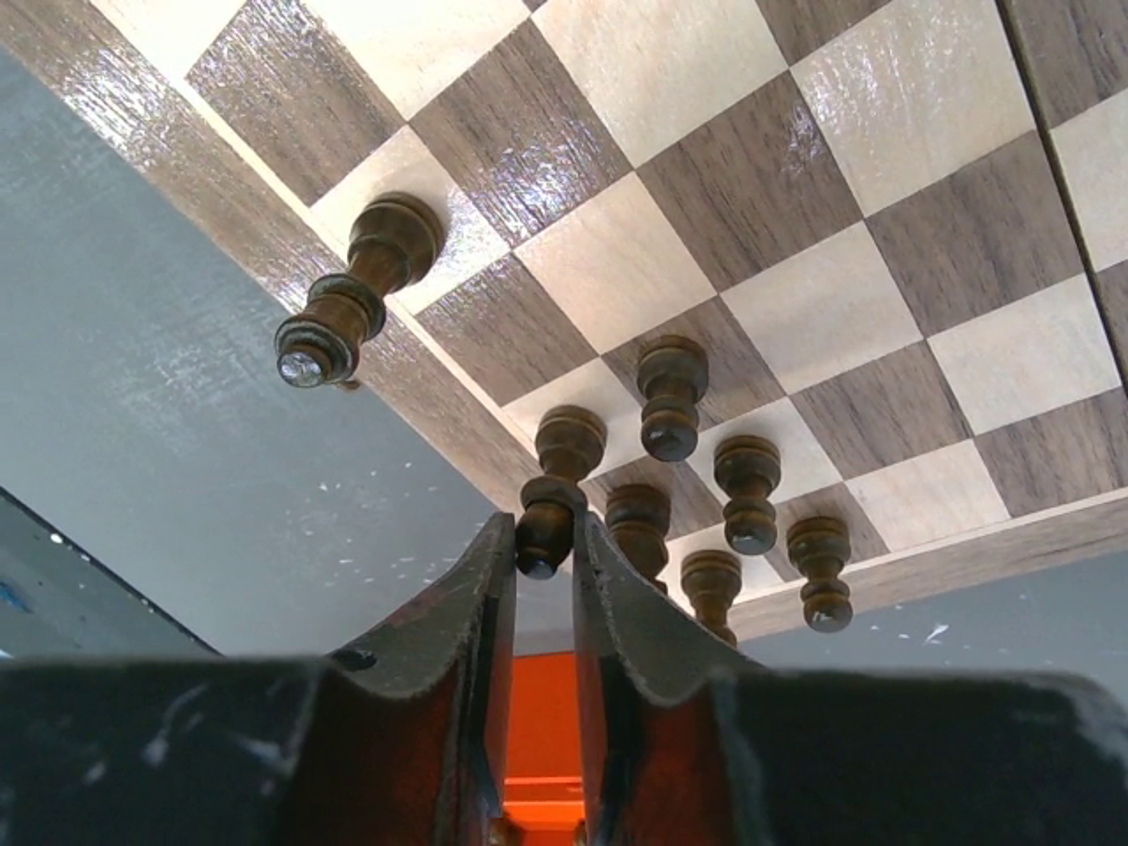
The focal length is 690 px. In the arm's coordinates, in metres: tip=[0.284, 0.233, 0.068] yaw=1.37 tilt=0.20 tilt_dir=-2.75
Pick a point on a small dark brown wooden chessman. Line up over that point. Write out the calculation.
Small dark brown wooden chessman: at (570, 436)
Where the gripper would land: (547, 515)
Error right in the image ≈ 0.003 m
Error up in the image ≈ 0.005 m
Image right, in the arm's axes = (cos(yaw), sin(yaw)) = (cos(1.37), sin(1.37)) = (0.199, 0.980)
Image up, in the arm's axes = (-sin(yaw), cos(yaw)) = (-0.980, 0.199)
Move = error right × image right + error up × image up = 0.003 × (0.199, 0.980) + 0.005 × (-0.980, 0.199) = (-0.004, 0.004) m
Target = tip + move = (0.284, 0.233) + (-0.004, 0.004) = (0.280, 0.237) m
Length of the move = √((-0.004)² + 0.004²) = 0.006 m
Already lined up (within 0.02 m)? 0.006 < 0.02, so yes
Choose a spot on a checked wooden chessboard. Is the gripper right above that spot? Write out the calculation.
Checked wooden chessboard: at (864, 198)
Where the gripper would land: (547, 515)
Error right in the image ≈ 0.054 m
Error up in the image ≈ 0.065 m
Image right, in the arm's axes = (cos(yaw), sin(yaw)) = (cos(1.37), sin(1.37)) = (0.199, 0.980)
Image up, in the arm's axes = (-sin(yaw), cos(yaw)) = (-0.980, 0.199)
Move = error right × image right + error up × image up = 0.054 × (0.199, 0.980) + 0.065 × (-0.980, 0.199) = (-0.053, 0.066) m
Target = tip + move = (0.284, 0.233) + (-0.053, 0.066) = (0.231, 0.299) m
Length of the move = √((-0.053)² + 0.066²) = 0.085 m
Lined up (within 0.02 m)? 0.085 ≥ 0.02, so no
